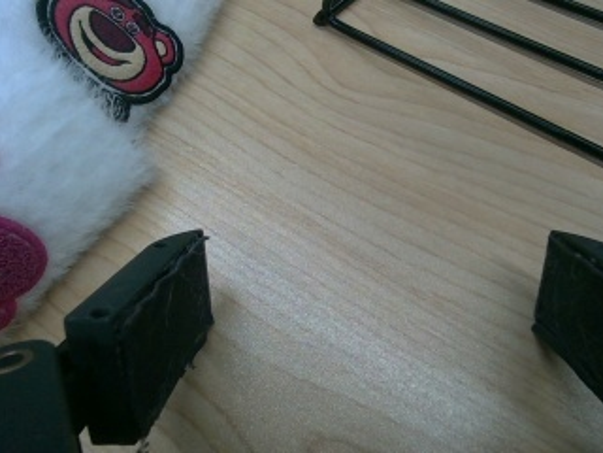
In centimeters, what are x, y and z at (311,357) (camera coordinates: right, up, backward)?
(0.3, -3.1, -9.7)

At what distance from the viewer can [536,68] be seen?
0.445 feet

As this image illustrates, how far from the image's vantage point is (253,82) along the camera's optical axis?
142 millimetres

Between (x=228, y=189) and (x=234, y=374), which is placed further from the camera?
(x=228, y=189)

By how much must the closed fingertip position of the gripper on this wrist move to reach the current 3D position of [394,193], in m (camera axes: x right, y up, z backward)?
(0.008, 0.016, -0.005)

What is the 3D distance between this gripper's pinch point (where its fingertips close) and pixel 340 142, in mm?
37

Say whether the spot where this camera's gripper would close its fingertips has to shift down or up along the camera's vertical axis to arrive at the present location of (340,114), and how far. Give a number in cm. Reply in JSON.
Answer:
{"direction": "up", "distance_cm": 4.3}

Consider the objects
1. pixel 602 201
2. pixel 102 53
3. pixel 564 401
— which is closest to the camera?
pixel 564 401

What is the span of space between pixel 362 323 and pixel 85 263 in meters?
0.07

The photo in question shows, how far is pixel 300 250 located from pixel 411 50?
87mm

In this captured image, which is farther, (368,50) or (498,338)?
(368,50)

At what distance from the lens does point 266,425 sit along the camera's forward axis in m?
0.09

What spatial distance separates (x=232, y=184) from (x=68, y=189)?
0.04 meters

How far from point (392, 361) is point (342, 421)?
0.02 m

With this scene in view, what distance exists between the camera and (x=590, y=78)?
13.1cm

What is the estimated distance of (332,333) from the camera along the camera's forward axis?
0.10m

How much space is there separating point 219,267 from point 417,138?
0.07 m

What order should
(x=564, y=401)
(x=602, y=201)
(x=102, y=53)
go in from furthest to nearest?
(x=102, y=53)
(x=602, y=201)
(x=564, y=401)

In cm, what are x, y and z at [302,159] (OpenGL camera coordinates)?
(0.1, 2.0, -12.5)

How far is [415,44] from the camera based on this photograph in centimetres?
14.6

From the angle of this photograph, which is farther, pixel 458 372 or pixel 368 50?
pixel 368 50

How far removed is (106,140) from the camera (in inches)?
5.04

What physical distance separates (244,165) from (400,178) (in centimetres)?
4.7

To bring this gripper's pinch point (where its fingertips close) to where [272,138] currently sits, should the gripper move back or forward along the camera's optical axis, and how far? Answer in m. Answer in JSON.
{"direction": "forward", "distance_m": 0.018}

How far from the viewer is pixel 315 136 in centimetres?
12.9

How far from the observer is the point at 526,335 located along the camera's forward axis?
0.10 meters

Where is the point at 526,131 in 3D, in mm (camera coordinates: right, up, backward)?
(71, 30, -123)
